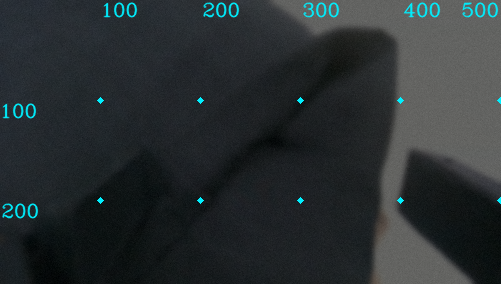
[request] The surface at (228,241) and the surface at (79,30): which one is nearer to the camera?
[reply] The surface at (228,241).
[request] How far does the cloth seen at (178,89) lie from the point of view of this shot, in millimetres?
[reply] Approximately 108 mm.
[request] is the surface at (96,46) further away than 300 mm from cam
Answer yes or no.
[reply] No.
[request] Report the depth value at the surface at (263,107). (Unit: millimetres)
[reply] Approximately 110 mm.
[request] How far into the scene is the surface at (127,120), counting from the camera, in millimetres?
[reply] Approximately 100 mm.
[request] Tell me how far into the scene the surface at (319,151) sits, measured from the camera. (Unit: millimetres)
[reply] Approximately 109 mm.
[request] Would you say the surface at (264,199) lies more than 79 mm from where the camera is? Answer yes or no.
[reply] Yes.
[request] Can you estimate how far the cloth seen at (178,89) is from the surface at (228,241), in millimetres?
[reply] Approximately 64 mm.
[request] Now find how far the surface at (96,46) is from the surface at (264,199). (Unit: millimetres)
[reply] Approximately 104 mm.
